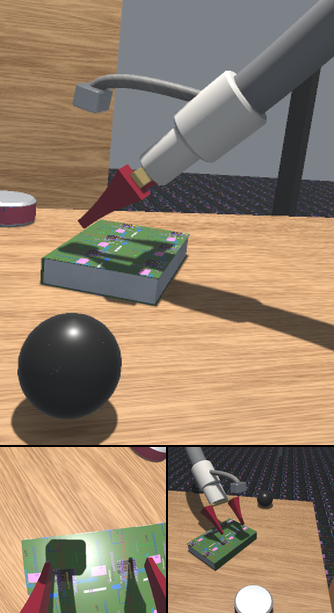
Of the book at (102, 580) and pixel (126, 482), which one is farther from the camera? Pixel (126, 482).
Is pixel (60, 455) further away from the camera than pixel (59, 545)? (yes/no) Yes.
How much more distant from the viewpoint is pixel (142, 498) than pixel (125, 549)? 44 millimetres.
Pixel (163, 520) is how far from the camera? 192 millimetres.
